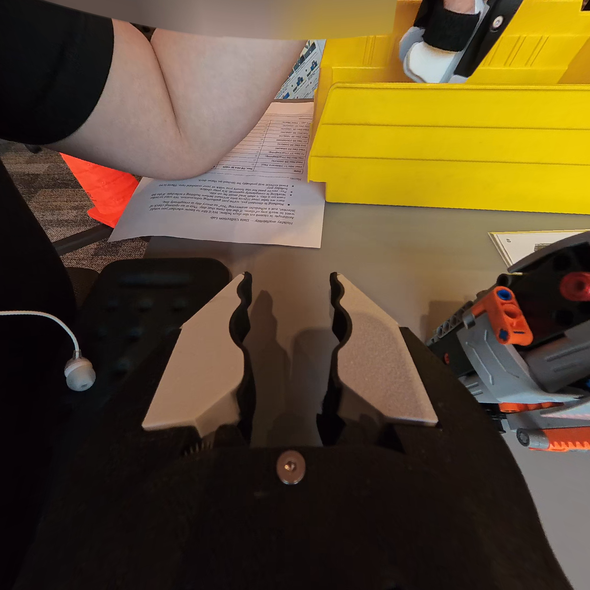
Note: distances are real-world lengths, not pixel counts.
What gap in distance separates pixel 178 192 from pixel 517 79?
417 mm

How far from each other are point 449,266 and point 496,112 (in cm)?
10.5

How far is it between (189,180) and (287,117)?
6.88 inches

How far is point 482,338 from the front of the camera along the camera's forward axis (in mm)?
108

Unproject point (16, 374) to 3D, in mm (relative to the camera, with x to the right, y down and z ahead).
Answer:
(-147, 42, 130)

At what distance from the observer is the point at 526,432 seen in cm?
11.1

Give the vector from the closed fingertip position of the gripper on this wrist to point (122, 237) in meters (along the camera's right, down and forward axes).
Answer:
(-0.170, -0.045, 0.093)

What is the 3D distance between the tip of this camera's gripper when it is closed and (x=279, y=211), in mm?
117

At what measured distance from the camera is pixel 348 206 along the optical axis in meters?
0.247

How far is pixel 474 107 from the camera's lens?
0.161m

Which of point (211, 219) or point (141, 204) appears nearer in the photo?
point (211, 219)

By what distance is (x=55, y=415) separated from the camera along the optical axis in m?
0.133

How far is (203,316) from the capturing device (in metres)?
0.098

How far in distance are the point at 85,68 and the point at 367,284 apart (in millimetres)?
241

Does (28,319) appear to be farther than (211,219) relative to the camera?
No

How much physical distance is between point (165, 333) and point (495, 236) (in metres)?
0.279

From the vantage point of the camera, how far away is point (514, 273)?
0.104m

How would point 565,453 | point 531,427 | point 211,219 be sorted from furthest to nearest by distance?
point 211,219
point 565,453
point 531,427

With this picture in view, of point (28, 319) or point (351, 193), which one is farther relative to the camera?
point (351, 193)

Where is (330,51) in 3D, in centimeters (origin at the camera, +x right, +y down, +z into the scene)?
(4.2, -28.9, 29.4)

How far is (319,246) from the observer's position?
22.1 cm

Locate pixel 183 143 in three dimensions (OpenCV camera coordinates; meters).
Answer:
(-0.101, -0.139, 0.226)

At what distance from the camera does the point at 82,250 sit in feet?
3.885

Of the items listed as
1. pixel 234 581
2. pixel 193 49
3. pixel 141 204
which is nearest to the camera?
pixel 234 581

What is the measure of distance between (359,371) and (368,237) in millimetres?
174

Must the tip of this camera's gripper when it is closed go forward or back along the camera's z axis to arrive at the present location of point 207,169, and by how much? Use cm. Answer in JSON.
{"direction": "forward", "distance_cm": 11.2}

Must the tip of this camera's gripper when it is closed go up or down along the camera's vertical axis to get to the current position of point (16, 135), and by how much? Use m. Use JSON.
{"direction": "up", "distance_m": 0.098}
